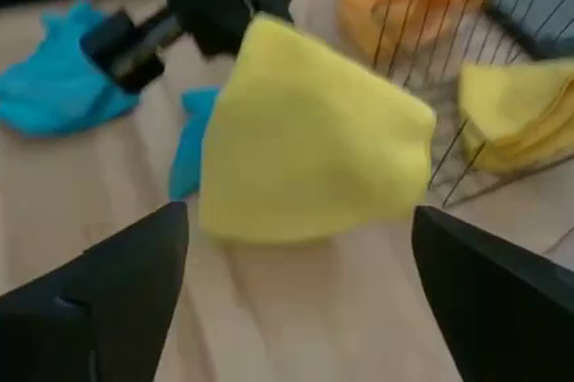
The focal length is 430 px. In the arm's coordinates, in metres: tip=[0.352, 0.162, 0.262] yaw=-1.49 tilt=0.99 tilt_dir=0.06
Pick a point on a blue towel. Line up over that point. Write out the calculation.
Blue towel: pixel (56, 97)
Going straight down, the gripper lands at: (269, 377)
Error right in the picture: about -0.220 m
Error up in the picture: about 0.250 m
Picture right, in the arm's axes = (cos(yaw), sin(yaw)) = (cos(-1.49), sin(-1.49)) = (0.081, -0.997)
Picture up, in the arm's axes = (-sin(yaw), cos(yaw)) = (0.997, 0.081)
Move = error right * picture right + error up * picture up = -0.220 * (0.081, -0.997) + 0.250 * (0.997, 0.081) = (0.231, 0.240) m
Target = tip + move = (0.352, 0.162) + (0.231, 0.240) = (0.583, 0.402) m
Length of the move = sqrt(0.231^2 + 0.240^2) = 0.333 m
Lined up to begin with (within 0.02 m)? 0.333 >= 0.02, so no
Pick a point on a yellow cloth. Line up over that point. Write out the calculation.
Yellow cloth: pixel (544, 108)
Going straight down, the gripper lands at: (269, 377)
Error right in the picture: about 0.286 m
Error up in the picture: about 0.244 m
Picture right, in the arm's axes = (cos(yaw), sin(yaw)) = (cos(-1.49), sin(-1.49)) = (0.081, -0.997)
Picture up, in the arm's axes = (-sin(yaw), cos(yaw)) = (0.997, 0.081)
Move = error right * picture right + error up * picture up = 0.286 * (0.081, -0.997) + 0.244 * (0.997, 0.081) = (0.266, -0.265) m
Target = tip + move = (0.352, 0.162) + (0.266, -0.265) = (0.618, -0.103) m
Length of the move = sqrt(0.266^2 + (-0.265)^2) = 0.375 m
Lined up to begin with (within 0.02 m)? 0.375 >= 0.02, so no
